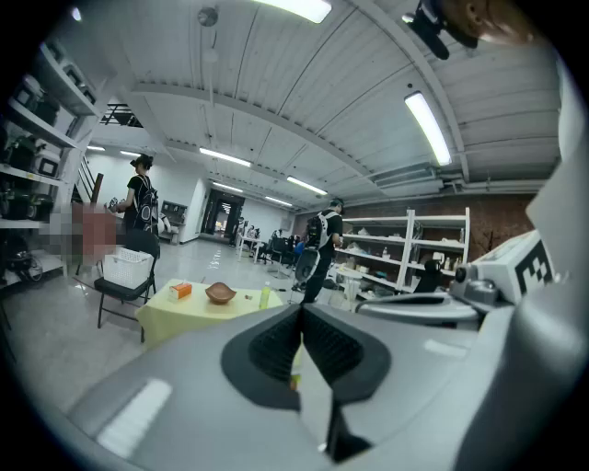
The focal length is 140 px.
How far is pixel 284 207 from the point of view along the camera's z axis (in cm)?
568.9

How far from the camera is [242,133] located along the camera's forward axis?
2340 millimetres

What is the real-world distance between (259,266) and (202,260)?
1.551 meters

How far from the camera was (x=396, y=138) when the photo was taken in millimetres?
1680

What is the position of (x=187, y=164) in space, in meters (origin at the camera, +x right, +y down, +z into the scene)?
(-3.801, -2.416, 3.636)

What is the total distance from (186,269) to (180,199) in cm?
294.1

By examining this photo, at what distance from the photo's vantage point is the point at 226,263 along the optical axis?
331.7 cm

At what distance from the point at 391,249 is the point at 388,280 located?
779 mm

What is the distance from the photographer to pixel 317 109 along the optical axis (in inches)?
62.37

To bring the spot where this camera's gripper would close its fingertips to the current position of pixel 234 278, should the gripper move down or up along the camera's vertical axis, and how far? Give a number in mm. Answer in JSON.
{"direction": "down", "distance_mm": 794}

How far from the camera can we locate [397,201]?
9.796 ft

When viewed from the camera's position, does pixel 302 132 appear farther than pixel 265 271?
No

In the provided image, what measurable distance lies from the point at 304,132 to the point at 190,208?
423.0 cm

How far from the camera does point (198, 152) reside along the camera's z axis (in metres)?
2.875

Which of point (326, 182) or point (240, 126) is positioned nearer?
point (240, 126)

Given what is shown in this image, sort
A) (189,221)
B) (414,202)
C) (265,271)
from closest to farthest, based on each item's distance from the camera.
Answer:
(414,202)
(265,271)
(189,221)

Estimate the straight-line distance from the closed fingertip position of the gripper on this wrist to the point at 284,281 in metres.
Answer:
3.206

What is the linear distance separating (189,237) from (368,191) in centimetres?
630.7

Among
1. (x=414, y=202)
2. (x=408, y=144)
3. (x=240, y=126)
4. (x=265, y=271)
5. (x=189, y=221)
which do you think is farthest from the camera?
(x=189, y=221)

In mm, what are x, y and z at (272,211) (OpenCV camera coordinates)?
(-1109, -1011, 5681)

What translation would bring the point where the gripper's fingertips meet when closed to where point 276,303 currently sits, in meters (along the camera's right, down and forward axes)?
(-0.208, 0.541, 1.021)

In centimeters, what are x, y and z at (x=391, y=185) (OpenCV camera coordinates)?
(194.9, -106.0, 253.2)

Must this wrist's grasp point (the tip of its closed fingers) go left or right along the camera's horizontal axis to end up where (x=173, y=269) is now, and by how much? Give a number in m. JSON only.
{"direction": "left", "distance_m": 2.292}

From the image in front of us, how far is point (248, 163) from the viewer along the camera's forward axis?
9.172 feet

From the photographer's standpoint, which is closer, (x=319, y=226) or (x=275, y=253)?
(x=319, y=226)

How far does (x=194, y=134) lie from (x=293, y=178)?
8.770 feet

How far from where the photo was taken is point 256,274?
308.8 centimetres
